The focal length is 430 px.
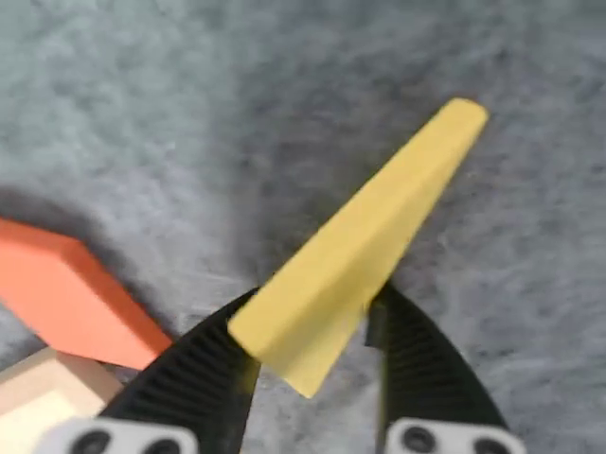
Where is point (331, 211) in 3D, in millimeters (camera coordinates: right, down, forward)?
(8, -3, 106)

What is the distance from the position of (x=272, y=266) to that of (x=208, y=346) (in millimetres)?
27

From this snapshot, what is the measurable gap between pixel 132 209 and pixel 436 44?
0.262 ft

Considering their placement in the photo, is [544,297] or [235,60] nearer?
[235,60]

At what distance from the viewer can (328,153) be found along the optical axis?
98 mm

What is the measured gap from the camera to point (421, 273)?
4.44 inches

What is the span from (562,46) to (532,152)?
0.02m

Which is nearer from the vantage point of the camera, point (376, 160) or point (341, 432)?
point (376, 160)

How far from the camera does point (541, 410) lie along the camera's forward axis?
135mm

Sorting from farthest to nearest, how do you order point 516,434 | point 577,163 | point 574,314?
point 516,434 > point 574,314 > point 577,163

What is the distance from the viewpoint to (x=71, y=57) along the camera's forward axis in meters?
0.09

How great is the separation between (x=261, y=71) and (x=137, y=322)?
0.251ft

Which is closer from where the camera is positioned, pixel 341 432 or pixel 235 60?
pixel 235 60

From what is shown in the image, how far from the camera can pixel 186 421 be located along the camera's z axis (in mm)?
80

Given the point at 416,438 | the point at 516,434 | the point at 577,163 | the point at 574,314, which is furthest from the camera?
the point at 516,434

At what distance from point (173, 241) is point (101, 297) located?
0.02m

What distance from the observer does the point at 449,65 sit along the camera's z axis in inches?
3.43

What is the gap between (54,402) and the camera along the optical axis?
0.13 metres

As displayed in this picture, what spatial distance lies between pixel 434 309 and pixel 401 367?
0.03m

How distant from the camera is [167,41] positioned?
89 mm

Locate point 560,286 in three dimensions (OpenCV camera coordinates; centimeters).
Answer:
(6.8, 1.7, 11.2)

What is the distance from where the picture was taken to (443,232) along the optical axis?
106 millimetres

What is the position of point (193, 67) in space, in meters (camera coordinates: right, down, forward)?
(-0.022, -0.032, 0.091)
